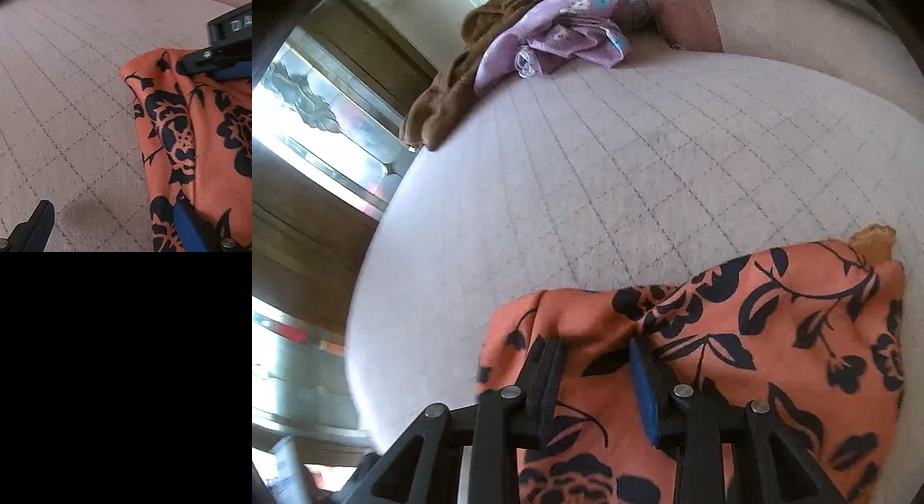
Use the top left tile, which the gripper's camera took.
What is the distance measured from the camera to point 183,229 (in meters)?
0.090

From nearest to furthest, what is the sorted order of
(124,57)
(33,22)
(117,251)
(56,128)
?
(117,251) < (56,128) < (124,57) < (33,22)

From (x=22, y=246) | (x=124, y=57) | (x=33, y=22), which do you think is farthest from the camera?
(x=33, y=22)

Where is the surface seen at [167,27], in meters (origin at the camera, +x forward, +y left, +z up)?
(0.282, -0.066, 0.153)

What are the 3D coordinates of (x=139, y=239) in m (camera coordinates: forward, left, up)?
(0.116, -0.010, -0.073)

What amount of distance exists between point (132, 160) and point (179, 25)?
249mm

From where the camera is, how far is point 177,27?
286 mm

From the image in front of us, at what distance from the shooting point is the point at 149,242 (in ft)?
0.378

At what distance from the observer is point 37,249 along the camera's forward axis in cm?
7.5

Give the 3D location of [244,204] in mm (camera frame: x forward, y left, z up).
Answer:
(87, -63, -39)

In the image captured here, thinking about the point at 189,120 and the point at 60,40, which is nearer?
the point at 189,120

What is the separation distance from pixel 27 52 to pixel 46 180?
0.616 feet

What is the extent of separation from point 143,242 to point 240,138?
0.089 meters

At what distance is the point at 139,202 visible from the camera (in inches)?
5.19

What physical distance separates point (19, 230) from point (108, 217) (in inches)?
2.56

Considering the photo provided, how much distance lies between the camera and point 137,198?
5.26 inches

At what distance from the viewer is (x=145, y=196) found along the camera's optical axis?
0.442ft

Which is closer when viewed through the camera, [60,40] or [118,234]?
[118,234]

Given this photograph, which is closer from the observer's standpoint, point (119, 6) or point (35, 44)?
point (35, 44)

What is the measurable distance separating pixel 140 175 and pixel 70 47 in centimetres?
18.6

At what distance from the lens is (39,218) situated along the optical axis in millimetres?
87

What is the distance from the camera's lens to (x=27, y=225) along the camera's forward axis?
7.8cm

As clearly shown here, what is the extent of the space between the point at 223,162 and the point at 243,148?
0.016 metres
